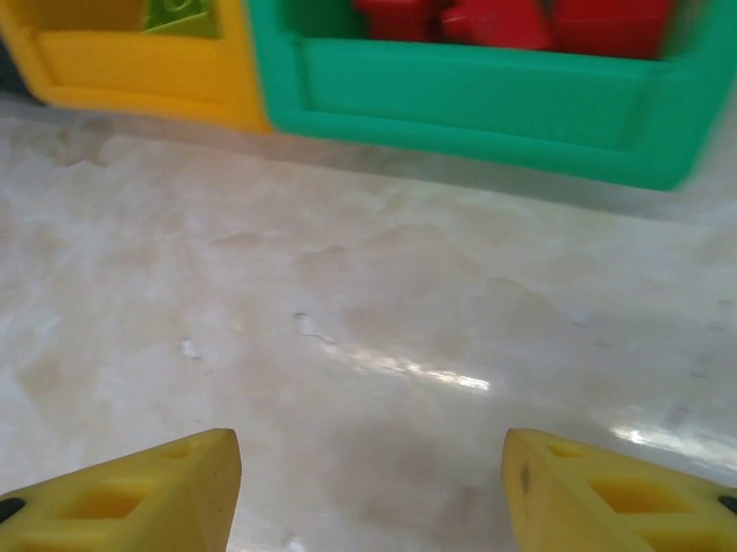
- Does the green container at (x=625, y=121) lie more than 0.2 m away from the gripper's fingertips in a direct line? Return a boolean.
- false
- Is the green container at (x=625, y=121) positioned on the right or on the left of the red lego at (x=500, y=23), as seen in the image?
- right
- For moving the red lego at (x=500, y=23) to the green container at (x=625, y=121), state the direction in the image: up or down.
- down
- Quick check: if the gripper pushes 0.2 m straight ahead, do the fingertips stop short of the red lego at (x=500, y=23)? Return a boolean.
- false
